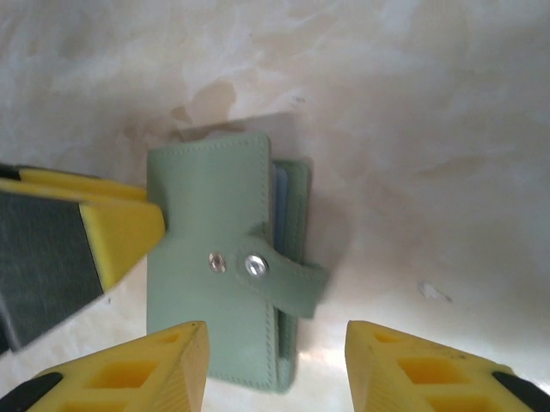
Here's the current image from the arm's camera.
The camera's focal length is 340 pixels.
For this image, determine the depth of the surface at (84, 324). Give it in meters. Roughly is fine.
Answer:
0.21 meters
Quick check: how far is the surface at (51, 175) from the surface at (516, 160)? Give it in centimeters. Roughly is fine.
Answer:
19 centimeters
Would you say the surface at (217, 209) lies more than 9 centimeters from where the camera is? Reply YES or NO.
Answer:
YES
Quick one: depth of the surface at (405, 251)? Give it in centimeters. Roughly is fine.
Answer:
13 centimeters
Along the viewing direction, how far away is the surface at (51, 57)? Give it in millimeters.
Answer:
219 millimeters
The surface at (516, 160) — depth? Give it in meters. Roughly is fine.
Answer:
0.11 meters
